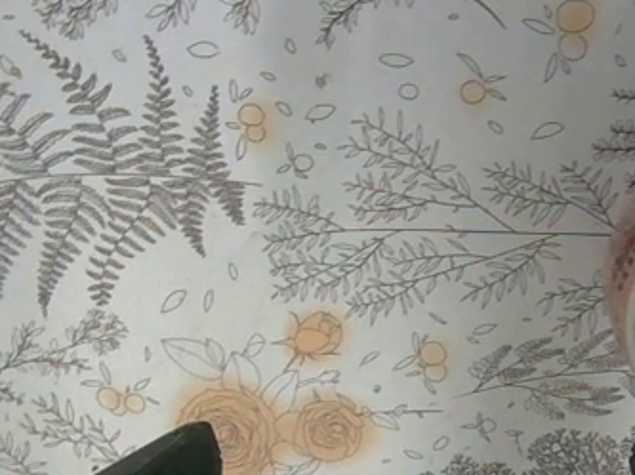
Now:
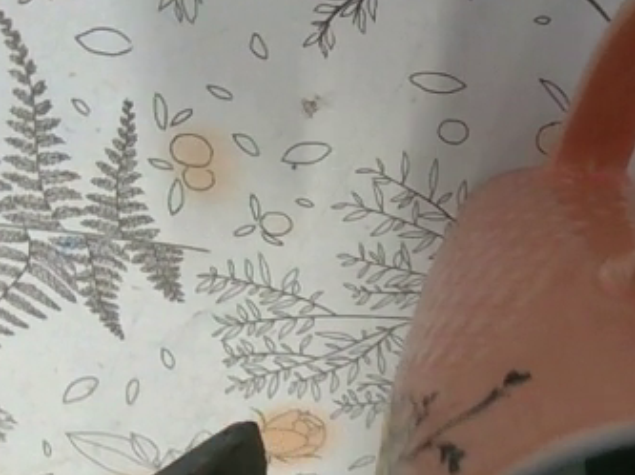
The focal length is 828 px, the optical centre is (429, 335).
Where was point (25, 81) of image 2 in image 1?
[157, 77]
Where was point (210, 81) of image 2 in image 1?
[262, 69]
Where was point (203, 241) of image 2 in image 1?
[257, 178]
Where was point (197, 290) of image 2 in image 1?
[253, 215]
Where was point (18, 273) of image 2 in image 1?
[140, 209]
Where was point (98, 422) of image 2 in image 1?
[183, 329]
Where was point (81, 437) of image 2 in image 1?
[171, 343]
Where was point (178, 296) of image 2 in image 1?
[241, 221]
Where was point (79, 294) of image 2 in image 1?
[177, 223]
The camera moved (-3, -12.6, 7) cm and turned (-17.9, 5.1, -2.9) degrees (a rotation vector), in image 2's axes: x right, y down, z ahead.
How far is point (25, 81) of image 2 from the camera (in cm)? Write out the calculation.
Match in image 1: (157, 77)
Lens distortion: small
Without the rotation = (157, 77) rotated by (17.9, -5.1, 2.9) degrees = (39, -287)
Parallax in y = -287 - 81 = -368 px
Pixels from centre = -287 - 335 = -622 px
Depth = (focal length × move down - pixels from centre × move ahead) / parallax = (828 × (-12.6) - (-622) × 7) / (-368) = (-10432.8 - (-4354)) / (-368) = -6078.8 / (-368) = 16.5 cm
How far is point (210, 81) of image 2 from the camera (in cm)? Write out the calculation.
Match in image 1: (262, 69)
Lens distortion: small
Without the rotation = (262, 69) rotated by (17.9, -5.1, 2.9) degrees = (170, -285)
Parallax in y = -285 - 81 = -366 px
Pixels from centre = -285 - 335 = -620 px
Depth = (focal length × move down - pixels from centre × move ahead) / parallax = (828 × (-12.6) - (-620) × 7) / (-366) = (-10432.8 - (-4340)) / (-366) = -6092.8 / (-366) = 16.6 cm
